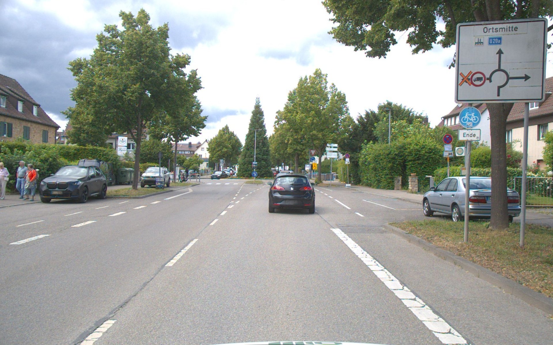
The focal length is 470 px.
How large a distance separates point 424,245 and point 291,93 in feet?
133

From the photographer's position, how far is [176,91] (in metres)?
29.9

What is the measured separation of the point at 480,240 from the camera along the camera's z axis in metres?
9.54

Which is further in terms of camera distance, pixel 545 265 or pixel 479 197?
pixel 479 197

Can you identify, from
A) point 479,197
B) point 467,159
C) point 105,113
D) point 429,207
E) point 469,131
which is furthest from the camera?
point 469,131

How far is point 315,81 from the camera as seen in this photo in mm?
47798

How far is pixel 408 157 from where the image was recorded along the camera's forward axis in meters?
35.6

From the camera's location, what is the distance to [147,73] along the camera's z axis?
28258 millimetres

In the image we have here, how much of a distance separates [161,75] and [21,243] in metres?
20.2

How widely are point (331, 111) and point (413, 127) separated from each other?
8491 millimetres

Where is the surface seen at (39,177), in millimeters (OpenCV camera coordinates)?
(-11194, 330, 21595)

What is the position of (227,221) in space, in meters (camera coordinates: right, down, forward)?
(-1.65, 1.51, 14.24)

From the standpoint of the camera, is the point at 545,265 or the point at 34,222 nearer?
the point at 545,265

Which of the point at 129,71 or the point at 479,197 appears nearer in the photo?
the point at 479,197

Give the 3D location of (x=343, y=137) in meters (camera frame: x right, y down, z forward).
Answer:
(6.27, -3.06, 46.49)

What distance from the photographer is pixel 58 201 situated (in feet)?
74.3

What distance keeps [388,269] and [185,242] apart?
458cm

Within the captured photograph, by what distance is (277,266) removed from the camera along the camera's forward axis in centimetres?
746

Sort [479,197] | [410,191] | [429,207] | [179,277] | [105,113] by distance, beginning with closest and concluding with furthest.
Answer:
1. [179,277]
2. [479,197]
3. [429,207]
4. [105,113]
5. [410,191]

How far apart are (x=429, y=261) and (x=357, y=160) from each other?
38.4 meters

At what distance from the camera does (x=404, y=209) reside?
19.0 metres

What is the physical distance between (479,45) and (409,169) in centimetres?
2727

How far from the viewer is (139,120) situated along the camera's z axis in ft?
97.9
